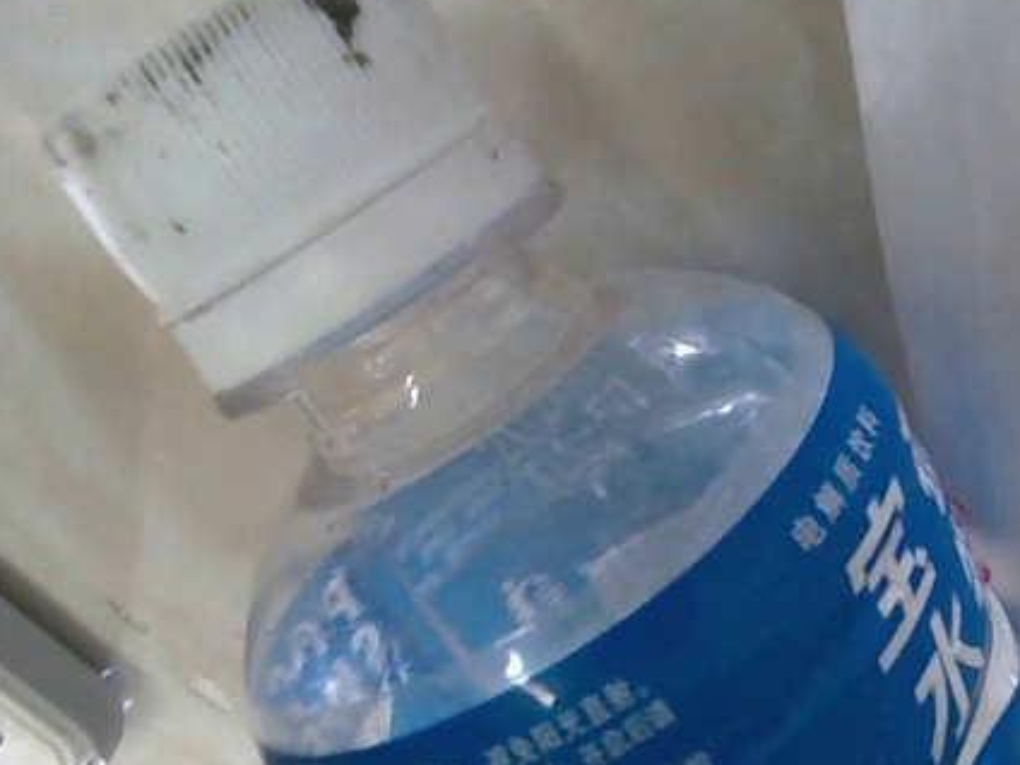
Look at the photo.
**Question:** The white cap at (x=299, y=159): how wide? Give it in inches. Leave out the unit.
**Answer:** 1.1

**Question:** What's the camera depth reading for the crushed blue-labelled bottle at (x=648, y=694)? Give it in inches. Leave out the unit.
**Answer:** 2.4

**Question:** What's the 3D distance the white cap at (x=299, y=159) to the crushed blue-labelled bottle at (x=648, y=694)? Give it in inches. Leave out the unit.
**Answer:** 1.6

